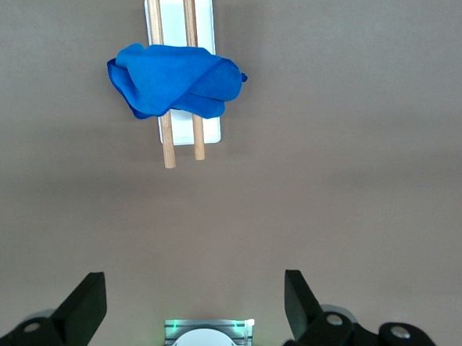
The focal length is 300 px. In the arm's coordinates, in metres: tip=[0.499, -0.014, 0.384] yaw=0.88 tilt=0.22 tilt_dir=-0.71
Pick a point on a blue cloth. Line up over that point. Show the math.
Blue cloth: pixel (159, 78)
Where the gripper would land: (209, 131)
Gap right in the picture ≈ -0.057 m
Gap up in the picture ≈ 0.096 m
Picture right, in the arm's axes = (cos(yaw), sin(yaw)) = (cos(0.88), sin(0.88)) = (0.637, 0.771)
Picture up, in the arm's axes = (-sin(yaw), cos(yaw)) = (-0.771, 0.637)
Move = gap right × picture right + gap up × picture up = -0.057 × (0.637, 0.771) + 0.096 × (-0.771, 0.637) = (-0.110, 0.017) m
Goal = tip + move = (0.499, -0.014) + (-0.110, 0.017) = (0.389, 0.003) m
Distance to move = √((-0.110)² + 0.017²) = 0.111 m
Already lined up (within 0.02 m)? 0.111 ≥ 0.02, so no
